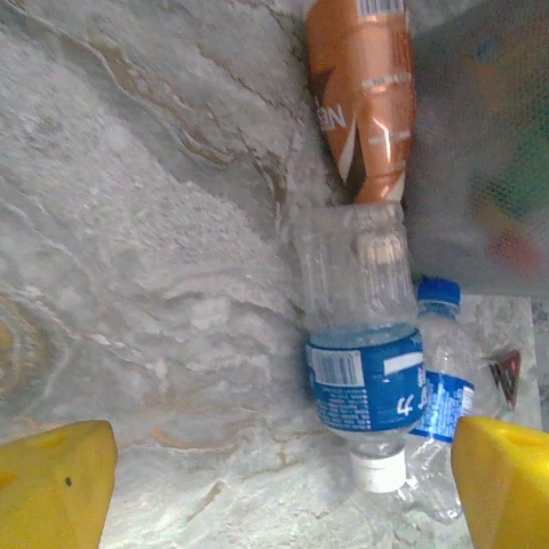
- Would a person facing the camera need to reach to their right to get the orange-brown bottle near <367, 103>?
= no
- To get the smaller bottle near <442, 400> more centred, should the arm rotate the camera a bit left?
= no
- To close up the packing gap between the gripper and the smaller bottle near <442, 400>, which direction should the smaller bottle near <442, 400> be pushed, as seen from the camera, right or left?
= left
